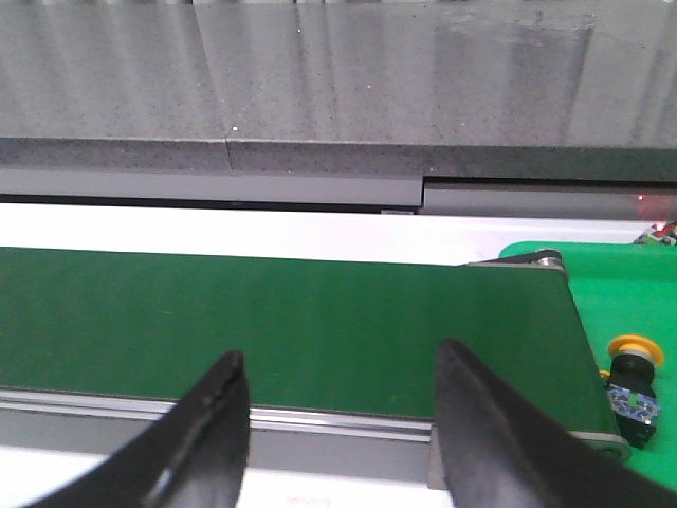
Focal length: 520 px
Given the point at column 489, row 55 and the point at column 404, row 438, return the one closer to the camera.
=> The point at column 404, row 438
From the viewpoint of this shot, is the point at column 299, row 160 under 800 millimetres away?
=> Yes
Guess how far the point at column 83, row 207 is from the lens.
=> 659 millimetres
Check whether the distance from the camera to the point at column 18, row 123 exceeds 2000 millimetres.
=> No
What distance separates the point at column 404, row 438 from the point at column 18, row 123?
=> 591 millimetres
